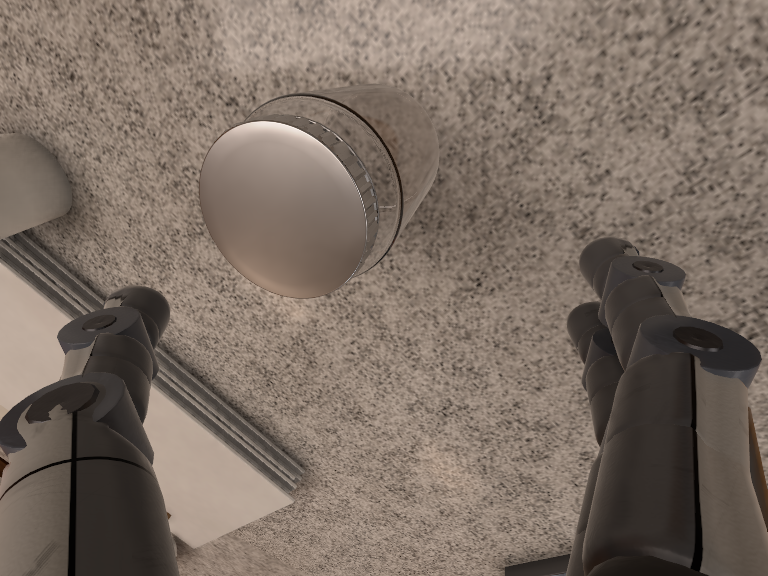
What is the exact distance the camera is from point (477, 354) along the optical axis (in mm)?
380

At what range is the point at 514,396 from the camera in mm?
392

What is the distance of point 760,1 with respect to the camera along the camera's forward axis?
0.215 meters

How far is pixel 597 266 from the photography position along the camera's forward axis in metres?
0.112

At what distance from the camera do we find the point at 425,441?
18.09 inches

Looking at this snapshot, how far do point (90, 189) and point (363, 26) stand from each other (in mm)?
338

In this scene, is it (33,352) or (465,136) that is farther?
(33,352)

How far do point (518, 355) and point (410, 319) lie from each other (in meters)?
0.107

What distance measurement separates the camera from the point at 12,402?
59.5 cm

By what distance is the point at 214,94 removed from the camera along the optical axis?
0.326m

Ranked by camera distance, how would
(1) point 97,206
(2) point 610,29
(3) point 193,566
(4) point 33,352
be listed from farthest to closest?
(3) point 193,566 → (4) point 33,352 → (1) point 97,206 → (2) point 610,29

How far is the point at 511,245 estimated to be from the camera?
31.9cm

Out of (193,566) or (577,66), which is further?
(193,566)

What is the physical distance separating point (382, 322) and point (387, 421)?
0.141m

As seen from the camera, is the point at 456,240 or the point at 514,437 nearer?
the point at 456,240

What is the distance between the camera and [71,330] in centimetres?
10.0

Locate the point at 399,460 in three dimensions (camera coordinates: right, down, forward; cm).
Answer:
(1.9, 21.6, 48.9)

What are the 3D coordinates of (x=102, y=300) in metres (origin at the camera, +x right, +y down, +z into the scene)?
(-0.351, 0.016, 0.488)

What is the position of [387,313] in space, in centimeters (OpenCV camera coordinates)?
(0.3, 2.5, 38.6)

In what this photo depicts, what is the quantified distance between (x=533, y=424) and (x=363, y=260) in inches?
12.43

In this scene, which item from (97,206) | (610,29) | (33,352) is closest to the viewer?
(610,29)

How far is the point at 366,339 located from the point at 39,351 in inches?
17.15
